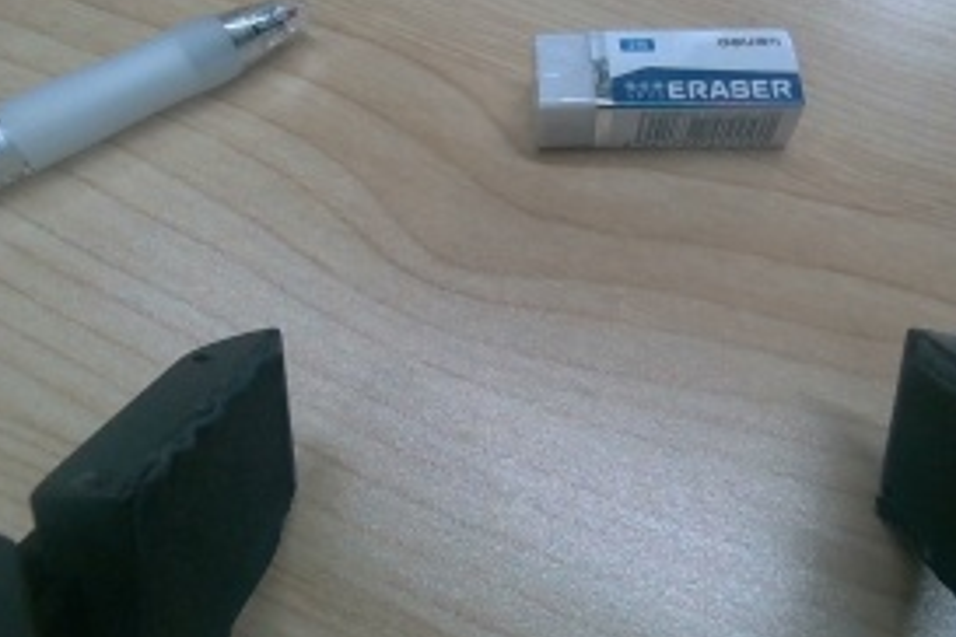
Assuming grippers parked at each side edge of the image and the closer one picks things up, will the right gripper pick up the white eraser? Yes.
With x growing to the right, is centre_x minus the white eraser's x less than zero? Yes.
